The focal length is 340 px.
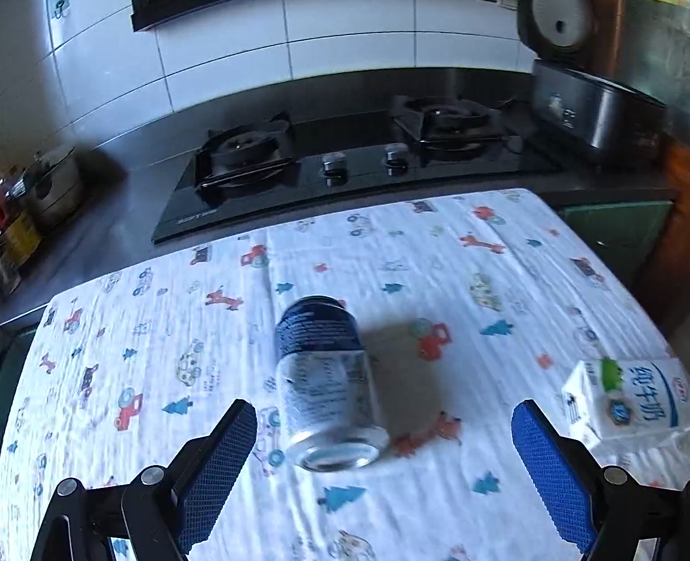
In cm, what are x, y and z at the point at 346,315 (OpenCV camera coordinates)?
(0.1, 2.4, 23.8)

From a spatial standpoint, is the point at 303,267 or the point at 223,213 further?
the point at 223,213

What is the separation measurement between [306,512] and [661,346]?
0.351 metres

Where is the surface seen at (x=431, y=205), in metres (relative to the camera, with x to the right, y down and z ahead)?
(0.110, -0.099, 0.431)

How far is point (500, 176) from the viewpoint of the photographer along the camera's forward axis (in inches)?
20.35

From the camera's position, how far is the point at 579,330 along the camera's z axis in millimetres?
258

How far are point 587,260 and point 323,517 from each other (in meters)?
0.373

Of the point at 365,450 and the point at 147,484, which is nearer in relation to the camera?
the point at 147,484

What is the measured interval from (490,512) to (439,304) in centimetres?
18.5

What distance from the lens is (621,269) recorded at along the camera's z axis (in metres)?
0.643

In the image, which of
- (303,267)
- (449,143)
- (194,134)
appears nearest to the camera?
(303,267)

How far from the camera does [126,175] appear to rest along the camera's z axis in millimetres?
793

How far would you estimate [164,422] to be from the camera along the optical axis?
24.6cm

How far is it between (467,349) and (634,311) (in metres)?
0.200

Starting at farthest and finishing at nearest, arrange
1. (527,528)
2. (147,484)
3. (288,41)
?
(288,41)
(527,528)
(147,484)

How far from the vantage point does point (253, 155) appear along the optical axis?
1.995 ft

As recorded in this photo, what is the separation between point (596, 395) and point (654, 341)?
151 mm

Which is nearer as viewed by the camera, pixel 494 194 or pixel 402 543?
pixel 402 543

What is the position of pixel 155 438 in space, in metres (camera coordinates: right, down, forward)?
(-0.163, 0.126, 0.235)

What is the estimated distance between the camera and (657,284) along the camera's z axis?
65.1 centimetres

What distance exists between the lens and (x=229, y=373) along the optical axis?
276mm

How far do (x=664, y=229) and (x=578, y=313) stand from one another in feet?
2.287

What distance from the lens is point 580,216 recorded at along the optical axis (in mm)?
516
